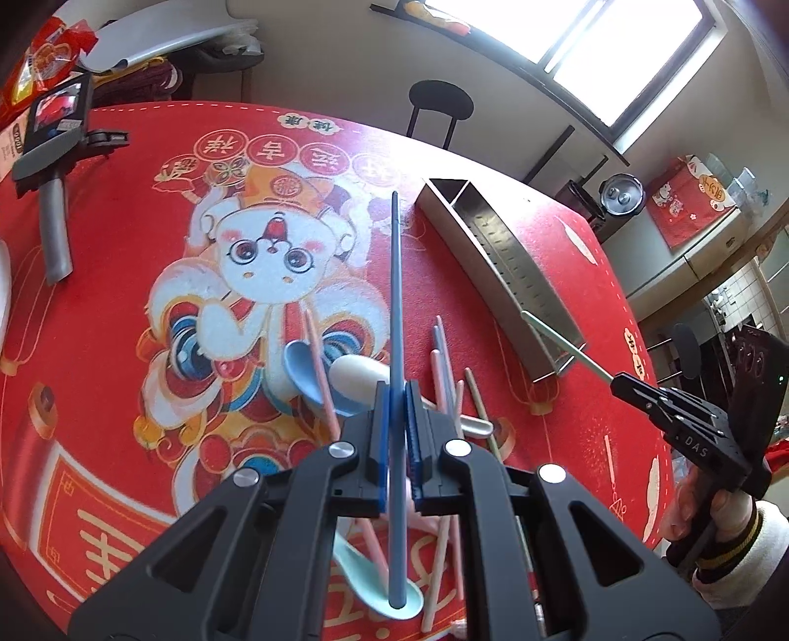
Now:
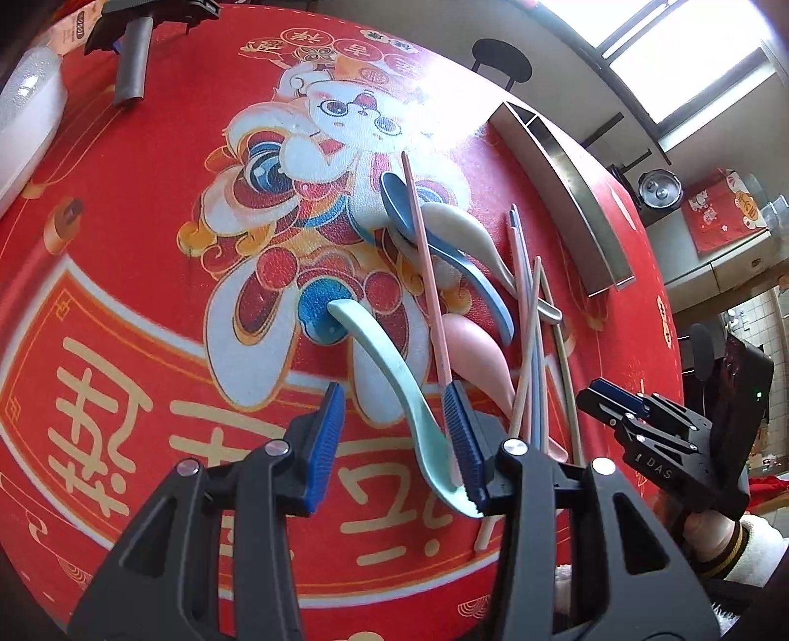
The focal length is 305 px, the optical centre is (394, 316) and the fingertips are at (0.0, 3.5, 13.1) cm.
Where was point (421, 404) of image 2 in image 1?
[346, 548]
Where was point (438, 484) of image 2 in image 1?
[373, 598]
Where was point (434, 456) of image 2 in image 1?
[365, 578]
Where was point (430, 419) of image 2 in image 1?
[356, 555]
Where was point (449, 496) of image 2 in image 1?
[385, 606]
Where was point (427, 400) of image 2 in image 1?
[352, 541]
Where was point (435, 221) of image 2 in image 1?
[342, 382]
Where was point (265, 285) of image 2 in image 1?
[209, 470]
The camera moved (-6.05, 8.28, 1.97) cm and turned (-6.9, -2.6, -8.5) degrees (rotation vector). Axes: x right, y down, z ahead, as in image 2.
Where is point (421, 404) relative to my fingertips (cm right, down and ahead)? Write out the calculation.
Same point in image 1: (346, 548)
Lens distortion: too large to triangulate
Depth ~ 15.5 cm
Right of the camera = (x - centre x) * depth / focal length = (421 - 394) * 15.5 / 305 = 1.4 cm
Down from the camera = (y - centre y) * depth / focal length = (404 - 316) * 15.5 / 305 = 4.5 cm
From the fingertips = (right, down, depth) - fingertips = (1.4, 4.5, 15.5) - (0.0, 3.5, 13.1) = (1.4, 1.0, 2.4) cm
Would closing now pinch that exact spot? no
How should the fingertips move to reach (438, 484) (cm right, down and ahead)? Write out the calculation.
Same point in image 1: (373, 598)
Lens distortion: too large to triangulate
Depth ~ 14.1 cm
Right of the camera ~ 2.3 cm
Down from the camera ~ 8.8 cm
From the fingertips = (right, down, depth) - fingertips = (2.3, 8.8, 14.1) - (0.0, 3.5, 13.1) = (2.3, 5.3, 1.0) cm
Would closing now pinch that exact spot? no
